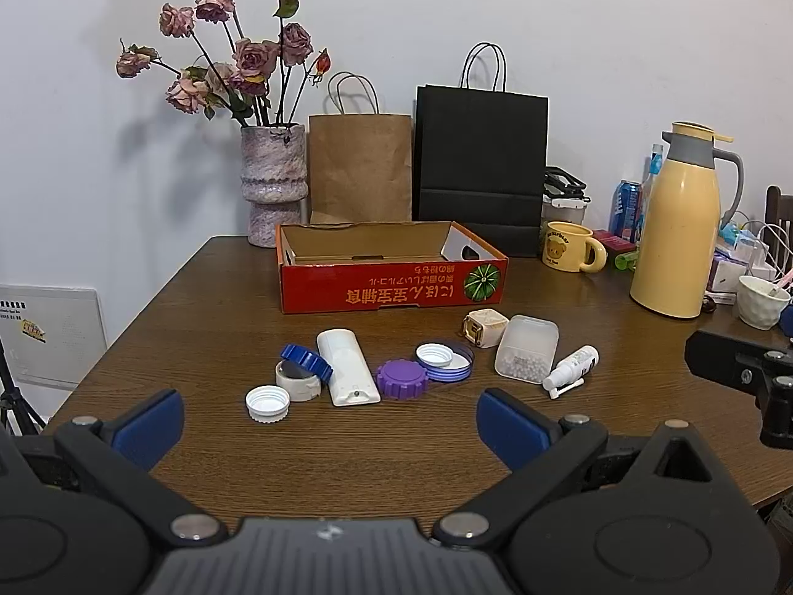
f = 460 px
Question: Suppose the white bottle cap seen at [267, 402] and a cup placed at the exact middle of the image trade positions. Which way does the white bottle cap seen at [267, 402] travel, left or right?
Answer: right

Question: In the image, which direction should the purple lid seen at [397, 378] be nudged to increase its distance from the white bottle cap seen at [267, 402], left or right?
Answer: right

